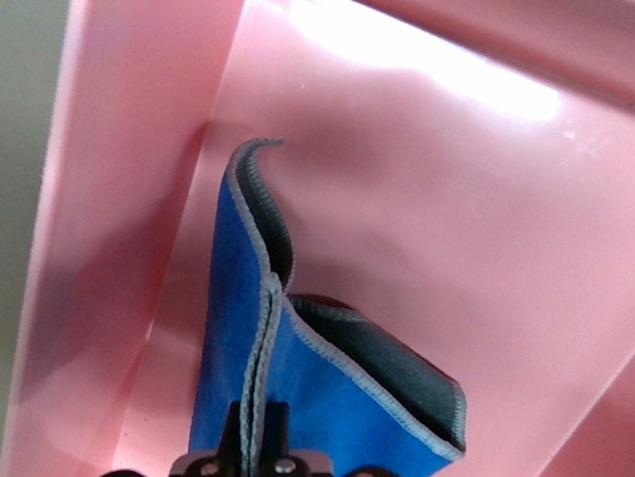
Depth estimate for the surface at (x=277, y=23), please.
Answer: approximately 20 cm
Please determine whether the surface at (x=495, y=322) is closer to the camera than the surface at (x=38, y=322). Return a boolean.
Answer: false
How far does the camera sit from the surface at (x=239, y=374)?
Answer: approximately 15 cm
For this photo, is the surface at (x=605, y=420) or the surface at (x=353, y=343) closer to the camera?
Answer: the surface at (x=353, y=343)
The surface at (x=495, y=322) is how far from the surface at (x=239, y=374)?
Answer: approximately 14 cm
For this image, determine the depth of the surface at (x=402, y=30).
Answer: approximately 20 cm
